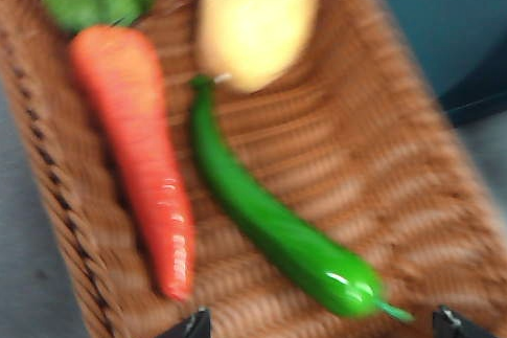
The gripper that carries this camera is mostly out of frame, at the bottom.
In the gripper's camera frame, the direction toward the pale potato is up.
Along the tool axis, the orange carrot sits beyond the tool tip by 0.115 m.
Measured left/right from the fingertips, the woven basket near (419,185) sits 0.053 m right.
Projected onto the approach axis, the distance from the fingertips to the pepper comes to 0.108 m.
